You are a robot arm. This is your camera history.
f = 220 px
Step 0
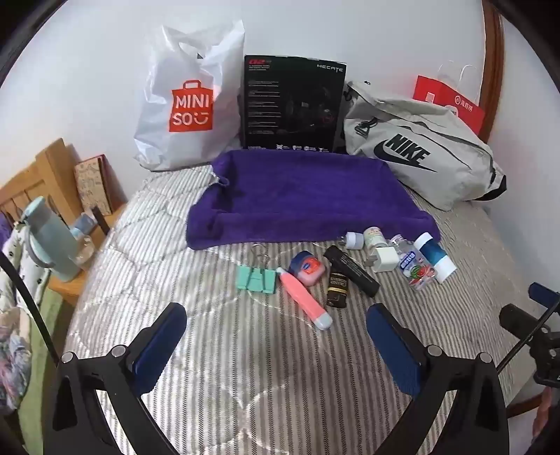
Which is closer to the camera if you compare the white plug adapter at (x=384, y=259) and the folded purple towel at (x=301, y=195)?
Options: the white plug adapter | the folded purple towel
the white plug adapter
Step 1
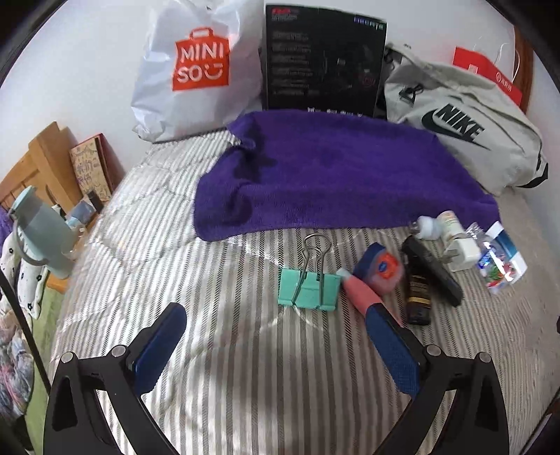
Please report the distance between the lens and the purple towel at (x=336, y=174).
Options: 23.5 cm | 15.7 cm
23.5 cm
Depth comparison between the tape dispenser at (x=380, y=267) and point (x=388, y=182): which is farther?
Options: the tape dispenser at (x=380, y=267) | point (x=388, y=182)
point (x=388, y=182)
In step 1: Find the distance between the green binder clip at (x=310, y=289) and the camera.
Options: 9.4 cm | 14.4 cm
14.4 cm
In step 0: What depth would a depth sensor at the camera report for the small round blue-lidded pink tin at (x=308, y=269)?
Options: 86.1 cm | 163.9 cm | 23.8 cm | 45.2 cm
23.8 cm
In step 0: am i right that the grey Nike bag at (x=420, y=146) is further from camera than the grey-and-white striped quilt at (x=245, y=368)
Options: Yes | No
Yes
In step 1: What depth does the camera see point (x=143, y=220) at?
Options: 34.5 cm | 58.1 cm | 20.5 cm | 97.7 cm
20.5 cm
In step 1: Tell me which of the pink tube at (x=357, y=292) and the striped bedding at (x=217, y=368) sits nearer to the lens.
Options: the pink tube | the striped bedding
the striped bedding
